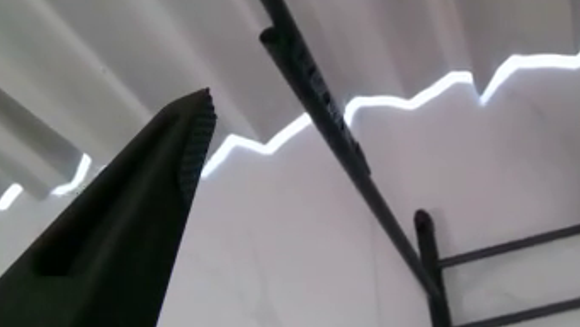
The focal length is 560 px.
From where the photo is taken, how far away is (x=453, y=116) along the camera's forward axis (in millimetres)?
1283

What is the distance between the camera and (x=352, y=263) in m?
1.193

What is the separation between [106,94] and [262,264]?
21.82 inches

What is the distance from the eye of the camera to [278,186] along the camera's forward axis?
1383mm

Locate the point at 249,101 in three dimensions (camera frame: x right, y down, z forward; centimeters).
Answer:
(-9.8, -15.6, 140.5)

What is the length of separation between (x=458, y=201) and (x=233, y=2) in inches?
25.06

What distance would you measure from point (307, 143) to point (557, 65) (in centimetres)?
64.5

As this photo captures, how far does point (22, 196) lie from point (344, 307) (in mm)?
1057

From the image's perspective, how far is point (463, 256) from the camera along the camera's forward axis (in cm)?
109.2

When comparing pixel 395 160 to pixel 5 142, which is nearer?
pixel 395 160

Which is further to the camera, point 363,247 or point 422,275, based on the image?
point 363,247

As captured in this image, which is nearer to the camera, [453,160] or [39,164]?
[453,160]

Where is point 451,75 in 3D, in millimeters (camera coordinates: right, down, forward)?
(401, -218, 1331)

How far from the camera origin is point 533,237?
3.445 ft

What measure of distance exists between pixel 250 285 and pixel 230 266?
0.077 m

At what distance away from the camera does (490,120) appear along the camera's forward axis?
48.63 inches

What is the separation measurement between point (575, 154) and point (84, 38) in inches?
42.69

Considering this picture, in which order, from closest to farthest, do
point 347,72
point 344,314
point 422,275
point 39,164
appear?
point 422,275 < point 344,314 < point 347,72 < point 39,164

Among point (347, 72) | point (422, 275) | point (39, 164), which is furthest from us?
point (39, 164)

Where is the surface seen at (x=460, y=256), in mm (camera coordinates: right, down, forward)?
(342, 188, 1096)

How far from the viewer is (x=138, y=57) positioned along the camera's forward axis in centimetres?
129.7

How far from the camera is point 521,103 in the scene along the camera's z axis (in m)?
1.225

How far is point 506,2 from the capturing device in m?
1.185
